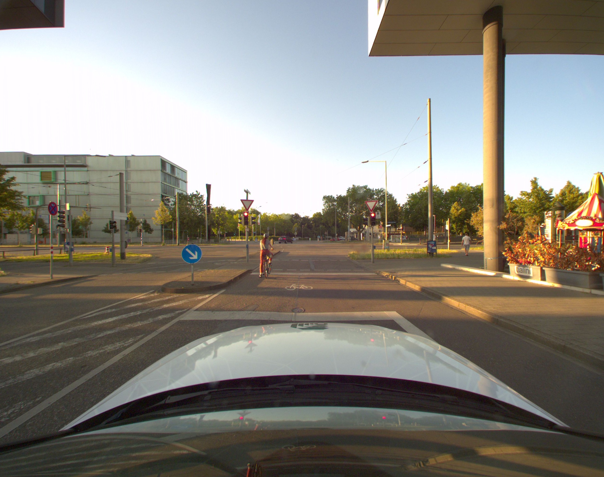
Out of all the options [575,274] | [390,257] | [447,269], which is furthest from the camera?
[390,257]

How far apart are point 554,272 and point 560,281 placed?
0.86ft

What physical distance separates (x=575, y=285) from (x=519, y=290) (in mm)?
1436

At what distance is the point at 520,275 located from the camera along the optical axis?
23.9 feet

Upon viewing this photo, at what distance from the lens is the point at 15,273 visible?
11482 millimetres

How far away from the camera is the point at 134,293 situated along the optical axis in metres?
6.71

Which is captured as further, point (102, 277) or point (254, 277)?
point (102, 277)

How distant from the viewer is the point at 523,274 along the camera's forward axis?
7.19 meters

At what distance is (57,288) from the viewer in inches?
317

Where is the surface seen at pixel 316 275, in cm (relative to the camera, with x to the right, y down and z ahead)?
(42, 159, 947)

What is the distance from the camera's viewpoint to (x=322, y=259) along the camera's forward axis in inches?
638

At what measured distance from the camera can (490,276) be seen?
8.14 metres

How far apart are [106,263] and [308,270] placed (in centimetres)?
1479

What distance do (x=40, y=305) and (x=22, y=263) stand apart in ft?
51.8

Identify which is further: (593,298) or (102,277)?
(102,277)

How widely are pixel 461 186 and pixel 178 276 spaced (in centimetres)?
7877

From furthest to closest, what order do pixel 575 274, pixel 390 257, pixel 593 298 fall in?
pixel 390 257 > pixel 575 274 > pixel 593 298

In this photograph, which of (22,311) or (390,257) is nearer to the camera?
(22,311)

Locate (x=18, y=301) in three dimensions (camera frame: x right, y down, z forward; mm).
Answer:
(-7889, 1754, 6187)

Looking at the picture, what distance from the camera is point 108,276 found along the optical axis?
10.7 m

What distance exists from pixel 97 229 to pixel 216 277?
85.2 m

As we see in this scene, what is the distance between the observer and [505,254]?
7.81 m

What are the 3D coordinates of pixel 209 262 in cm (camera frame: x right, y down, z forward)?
(-636, 165, 1486)
